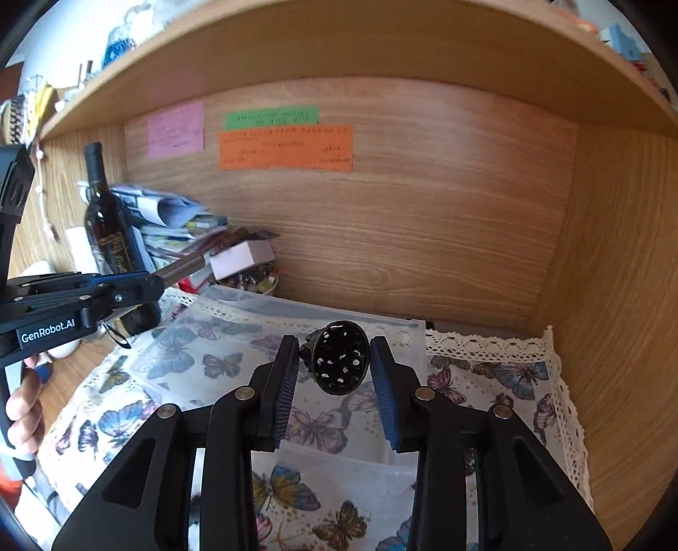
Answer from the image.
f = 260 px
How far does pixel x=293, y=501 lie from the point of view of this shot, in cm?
15.9
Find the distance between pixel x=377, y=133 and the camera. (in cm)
28.4
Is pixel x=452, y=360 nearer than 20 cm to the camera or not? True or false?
false
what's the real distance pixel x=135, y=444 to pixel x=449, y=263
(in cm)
37.9
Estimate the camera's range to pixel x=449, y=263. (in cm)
34.6
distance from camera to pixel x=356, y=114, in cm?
27.7
